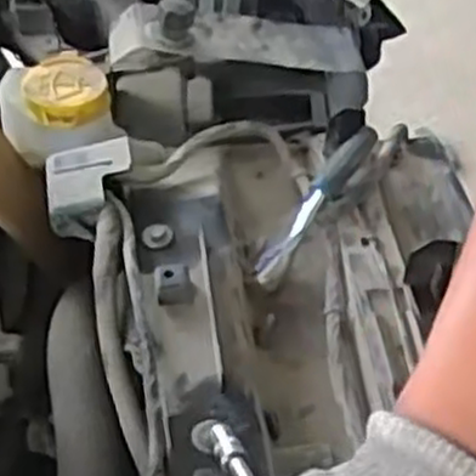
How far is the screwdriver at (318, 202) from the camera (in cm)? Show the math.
Edges: (370, 127), (258, 285)
True size across the view ≈ 13.3 cm
Size in the image = √((370 - 258)² + (285 - 127)²) = 194 px
Focal length ≈ 910 px
Depth = focal length × true size / size in the image = 910 × 13.3 / 194 = 62.4 cm
